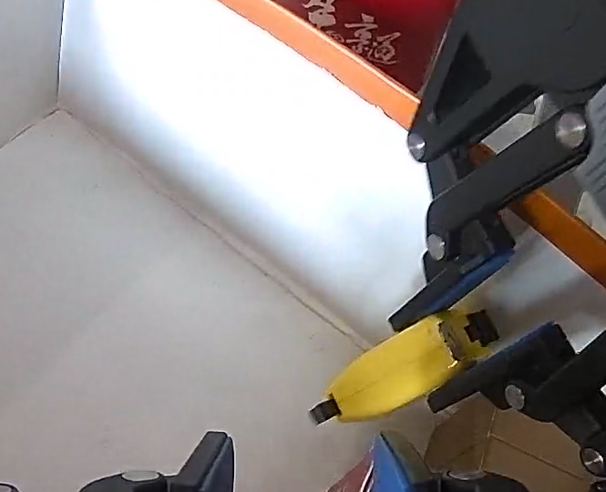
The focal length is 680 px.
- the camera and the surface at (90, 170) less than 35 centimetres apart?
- Yes.
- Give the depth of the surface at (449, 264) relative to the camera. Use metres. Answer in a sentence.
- The distance from the camera to the surface at (449, 264) is 0.150 metres.
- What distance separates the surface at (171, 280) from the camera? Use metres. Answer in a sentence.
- The camera sees the surface at (171, 280) at a depth of 0.226 metres.
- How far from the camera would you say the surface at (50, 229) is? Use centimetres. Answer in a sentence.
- The estimated depth of the surface at (50, 229) from the camera is 22.2 centimetres.
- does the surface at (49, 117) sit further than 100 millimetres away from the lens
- Yes.
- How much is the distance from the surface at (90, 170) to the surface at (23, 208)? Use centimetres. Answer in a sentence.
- The distance separating the surface at (90, 170) and the surface at (23, 208) is roughly 3.0 centimetres.
